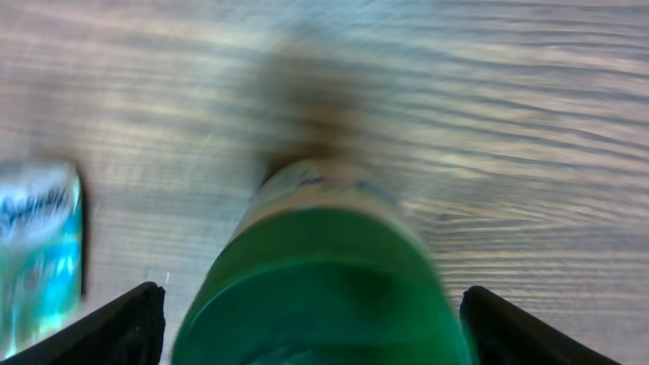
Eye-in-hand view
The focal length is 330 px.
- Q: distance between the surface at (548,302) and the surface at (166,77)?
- 20.4 centimeters
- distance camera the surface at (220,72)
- 13.2 centimeters
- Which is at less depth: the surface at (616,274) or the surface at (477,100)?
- The surface at (477,100)
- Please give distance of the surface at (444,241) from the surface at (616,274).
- 8.5 centimeters
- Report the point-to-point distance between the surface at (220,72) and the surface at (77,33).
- 5.7 centimeters
